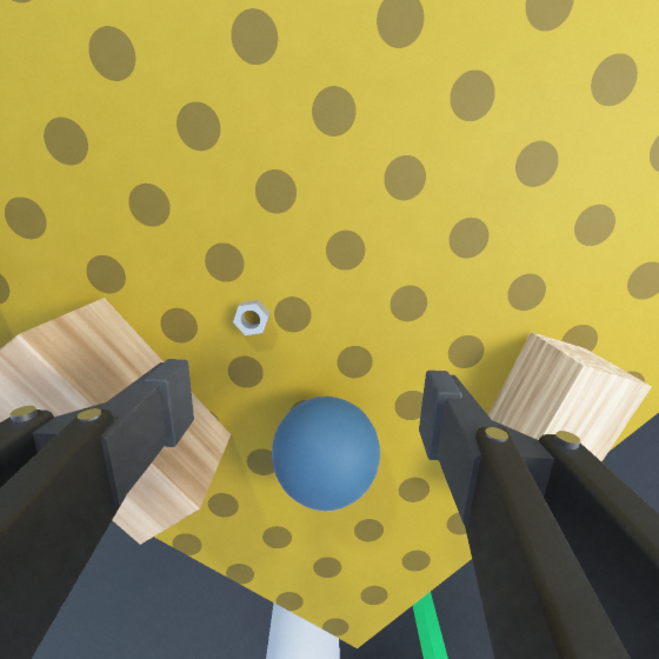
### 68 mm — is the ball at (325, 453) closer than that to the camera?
nope

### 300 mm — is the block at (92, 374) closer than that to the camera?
yep

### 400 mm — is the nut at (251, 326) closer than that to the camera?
yep

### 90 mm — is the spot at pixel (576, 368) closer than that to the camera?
nope

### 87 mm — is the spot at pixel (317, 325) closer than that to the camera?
nope

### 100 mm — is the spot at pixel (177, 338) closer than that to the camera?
nope

